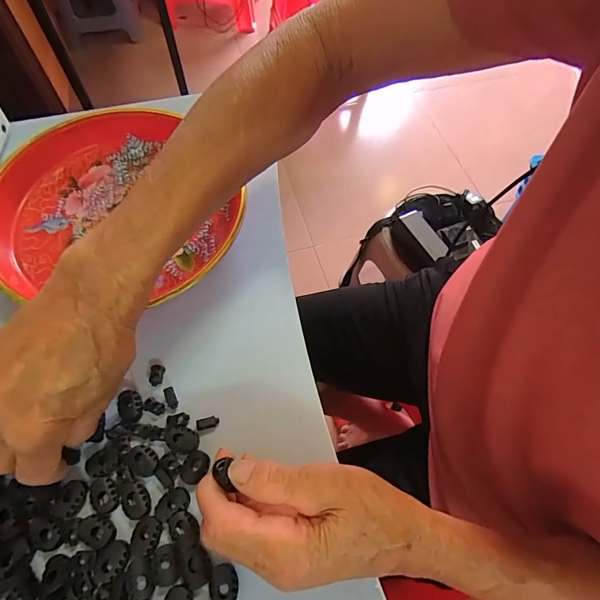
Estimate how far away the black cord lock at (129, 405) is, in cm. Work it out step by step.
Edges: (127, 389), (127, 426)
Real size ~ 2.6 cm
Size in pixels = 426 - 389 = 37 px
Focal length ~ 390 px
Distance = focal length * real size / size in pixels = 390 * 2.6 / 37 = 27.4 cm
